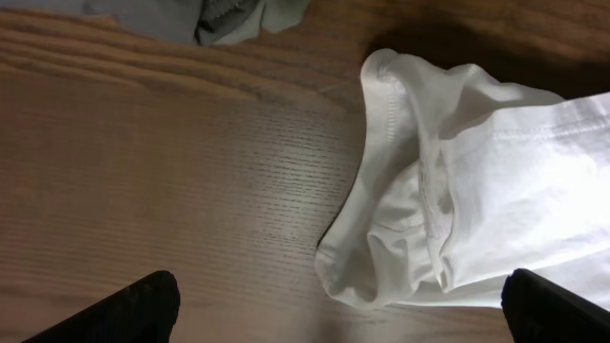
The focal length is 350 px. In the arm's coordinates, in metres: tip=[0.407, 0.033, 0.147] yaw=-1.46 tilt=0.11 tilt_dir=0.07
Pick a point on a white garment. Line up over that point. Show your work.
White garment: at (567, 177)
Spot straight below the gripper: (340, 137)
Offset right in the image ≈ 0.142 m
Offset up in the image ≈ -0.015 m
Image right, in the arm's axes = (cos(yaw), sin(yaw)) = (cos(-1.46), sin(-1.46)) = (0.111, -0.994)
Image up, in the arm's axes = (-sin(yaw), cos(yaw)) = (0.994, 0.111)
Move = offset right × image right + offset up × image up = 0.142 × (0.111, -0.994) + (-0.015) × (0.994, 0.111) = (0.001, -0.143) m
New position = tip + move = (0.407, 0.033) + (0.001, -0.143) = (0.408, -0.110) m
Length of the move = √(0.001² + (-0.143)²) = 0.143 m
Lined up to begin with (within 0.02 m)? 0.143 ≥ 0.02, so no
